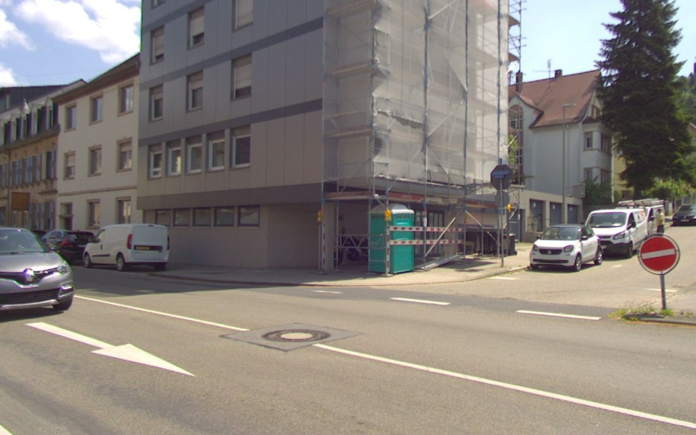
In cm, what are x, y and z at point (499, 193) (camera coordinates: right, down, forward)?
(544, -83, 1929)

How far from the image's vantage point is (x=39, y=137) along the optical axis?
38.4 meters

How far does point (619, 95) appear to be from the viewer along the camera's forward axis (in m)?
45.7

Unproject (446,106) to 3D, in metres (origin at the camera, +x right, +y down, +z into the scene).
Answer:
(3.88, -4.22, 21.28)

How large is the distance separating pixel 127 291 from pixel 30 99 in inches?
1745

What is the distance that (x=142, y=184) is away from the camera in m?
27.3

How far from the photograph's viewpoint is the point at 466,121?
20593mm

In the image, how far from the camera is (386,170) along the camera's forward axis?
1714 cm

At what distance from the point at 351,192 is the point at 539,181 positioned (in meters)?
32.4

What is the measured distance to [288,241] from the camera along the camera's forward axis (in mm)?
21252

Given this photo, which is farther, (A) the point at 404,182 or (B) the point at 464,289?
(A) the point at 404,182

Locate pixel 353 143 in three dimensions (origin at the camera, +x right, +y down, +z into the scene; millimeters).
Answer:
(195, -2418, 18251)

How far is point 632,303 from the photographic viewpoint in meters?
10.8

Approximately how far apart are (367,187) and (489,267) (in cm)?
516

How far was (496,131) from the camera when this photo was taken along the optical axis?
2248cm

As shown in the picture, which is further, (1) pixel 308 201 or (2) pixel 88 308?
(1) pixel 308 201

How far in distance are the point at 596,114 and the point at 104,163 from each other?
135ft

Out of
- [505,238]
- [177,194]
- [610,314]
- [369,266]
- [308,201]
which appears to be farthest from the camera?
[177,194]

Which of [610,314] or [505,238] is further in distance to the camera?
[505,238]

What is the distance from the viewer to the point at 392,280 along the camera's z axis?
16.2 m

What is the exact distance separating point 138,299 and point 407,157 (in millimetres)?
10838

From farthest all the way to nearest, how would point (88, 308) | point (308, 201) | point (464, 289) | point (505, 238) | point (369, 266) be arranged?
point (505, 238), point (369, 266), point (308, 201), point (464, 289), point (88, 308)

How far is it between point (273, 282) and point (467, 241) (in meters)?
11.9
